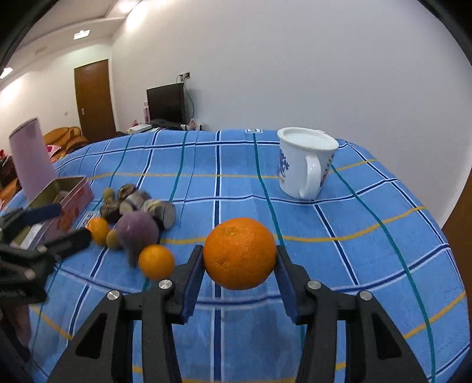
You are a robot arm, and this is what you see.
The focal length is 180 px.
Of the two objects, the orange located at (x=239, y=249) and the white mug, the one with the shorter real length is the orange.
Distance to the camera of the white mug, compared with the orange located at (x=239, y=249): farther.
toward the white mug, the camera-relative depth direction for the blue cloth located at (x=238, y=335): farther
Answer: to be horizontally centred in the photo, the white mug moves left.
